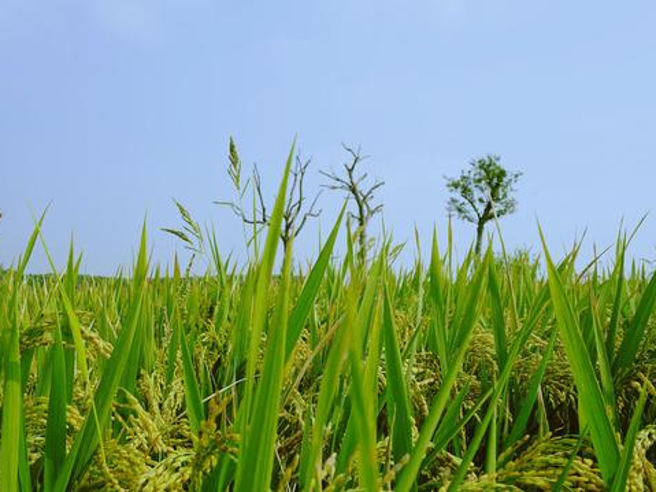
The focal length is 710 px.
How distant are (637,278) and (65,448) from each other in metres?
3.07

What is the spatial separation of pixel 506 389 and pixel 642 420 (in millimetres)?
361

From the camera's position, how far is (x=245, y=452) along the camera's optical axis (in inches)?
28.7

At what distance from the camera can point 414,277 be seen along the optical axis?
351cm

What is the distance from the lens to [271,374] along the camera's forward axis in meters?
0.71

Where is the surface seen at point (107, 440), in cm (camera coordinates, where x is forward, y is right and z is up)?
(109, -34, -30)

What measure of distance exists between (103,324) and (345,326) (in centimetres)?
126

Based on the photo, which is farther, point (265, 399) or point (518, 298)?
point (518, 298)

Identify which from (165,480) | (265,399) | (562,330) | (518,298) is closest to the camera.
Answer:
(265,399)

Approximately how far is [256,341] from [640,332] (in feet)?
3.39

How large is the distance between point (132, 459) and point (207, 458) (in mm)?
144

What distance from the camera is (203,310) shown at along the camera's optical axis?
262 cm

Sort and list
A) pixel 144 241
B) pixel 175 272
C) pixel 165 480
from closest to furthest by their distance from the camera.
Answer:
pixel 165 480, pixel 144 241, pixel 175 272

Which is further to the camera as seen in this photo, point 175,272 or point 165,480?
point 175,272

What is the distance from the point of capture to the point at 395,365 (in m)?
1.08

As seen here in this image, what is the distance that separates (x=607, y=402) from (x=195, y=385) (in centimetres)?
73

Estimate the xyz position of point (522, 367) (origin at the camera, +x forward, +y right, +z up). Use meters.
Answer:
(1.55, 0.42, -0.26)

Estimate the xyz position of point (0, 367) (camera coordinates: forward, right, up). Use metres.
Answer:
(1.10, -0.51, -0.19)

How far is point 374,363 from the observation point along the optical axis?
859mm

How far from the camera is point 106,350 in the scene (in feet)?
3.81

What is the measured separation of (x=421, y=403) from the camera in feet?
4.61

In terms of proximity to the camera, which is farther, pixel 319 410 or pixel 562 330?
pixel 562 330

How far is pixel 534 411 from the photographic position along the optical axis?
1.63 metres
